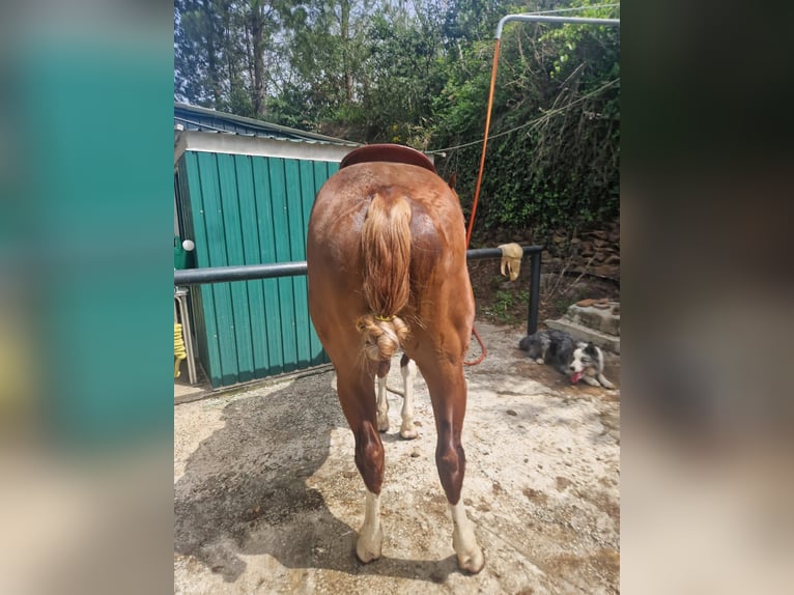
Q: Tell me the distance between the camera and the green metal shed. Roughly is fine.
A: roughly 12 ft
